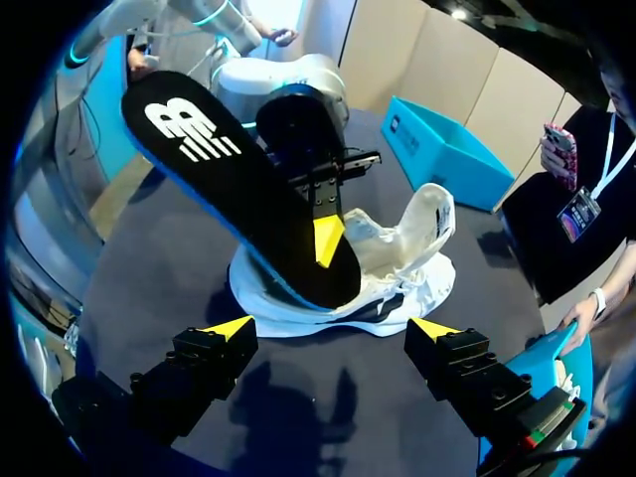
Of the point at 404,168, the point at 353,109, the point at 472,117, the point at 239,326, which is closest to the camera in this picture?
the point at 239,326

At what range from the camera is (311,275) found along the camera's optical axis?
0.479ft

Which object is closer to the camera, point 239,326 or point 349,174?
point 239,326

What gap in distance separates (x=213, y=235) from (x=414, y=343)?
297 millimetres

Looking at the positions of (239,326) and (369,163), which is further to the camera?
(369,163)

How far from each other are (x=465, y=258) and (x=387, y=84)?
72.66 inches

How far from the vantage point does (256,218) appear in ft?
0.34

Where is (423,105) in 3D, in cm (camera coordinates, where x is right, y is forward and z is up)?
(91.0, 160.3, 137.8)

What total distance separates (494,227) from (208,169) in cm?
64.7

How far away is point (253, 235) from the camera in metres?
0.10

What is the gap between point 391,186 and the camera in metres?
0.44

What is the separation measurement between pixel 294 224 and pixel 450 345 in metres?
0.12

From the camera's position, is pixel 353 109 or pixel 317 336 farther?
pixel 353 109

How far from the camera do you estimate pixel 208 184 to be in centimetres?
7.7

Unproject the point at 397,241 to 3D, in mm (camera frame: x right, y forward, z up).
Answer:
(67, 205, 2)

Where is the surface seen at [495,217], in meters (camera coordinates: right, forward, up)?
(0.506, 0.502, 0.084)

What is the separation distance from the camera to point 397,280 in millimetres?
185

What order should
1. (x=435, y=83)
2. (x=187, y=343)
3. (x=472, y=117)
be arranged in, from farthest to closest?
1. (x=472, y=117)
2. (x=435, y=83)
3. (x=187, y=343)

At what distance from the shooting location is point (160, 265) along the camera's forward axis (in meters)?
0.23

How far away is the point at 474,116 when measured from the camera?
153.3 cm

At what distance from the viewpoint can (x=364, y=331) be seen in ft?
0.80

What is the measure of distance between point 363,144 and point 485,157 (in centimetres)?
40.9

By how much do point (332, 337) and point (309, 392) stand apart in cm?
7.3
